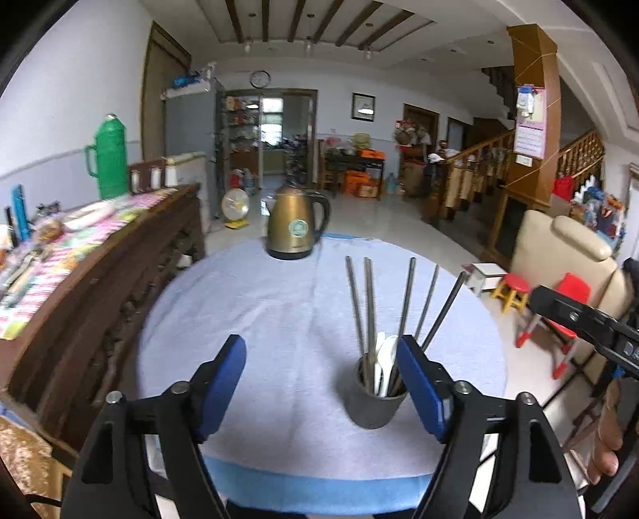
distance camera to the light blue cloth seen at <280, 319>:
20.5 inches
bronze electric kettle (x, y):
<296, 228>
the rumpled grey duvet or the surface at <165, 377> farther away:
can't see any rumpled grey duvet
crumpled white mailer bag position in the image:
not in view
